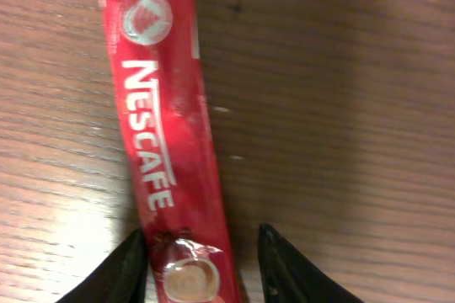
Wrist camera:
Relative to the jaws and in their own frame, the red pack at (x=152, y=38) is one centimetre to the left, seven centimetres up and one centimetre forward.
